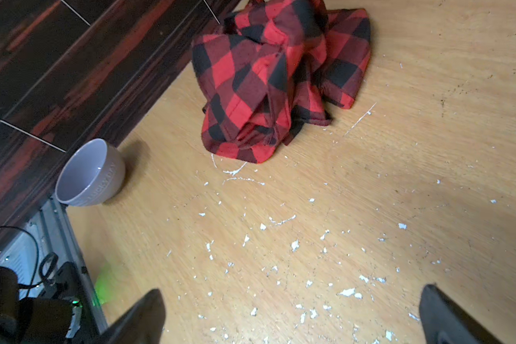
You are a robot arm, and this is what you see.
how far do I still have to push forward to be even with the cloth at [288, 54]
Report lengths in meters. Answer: About 0.225 meters along the axis.
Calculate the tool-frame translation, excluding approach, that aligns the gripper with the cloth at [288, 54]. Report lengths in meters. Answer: It's 0.006 meters right and 0.048 meters up in the gripper's frame.
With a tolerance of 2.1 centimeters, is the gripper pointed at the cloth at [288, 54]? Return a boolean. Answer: false
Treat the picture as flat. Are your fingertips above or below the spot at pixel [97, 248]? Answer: In the picture, the fingertips are below the spot at pixel [97, 248].
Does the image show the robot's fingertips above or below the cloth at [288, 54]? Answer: In the image, the robot's fingertips are below the cloth at [288, 54].
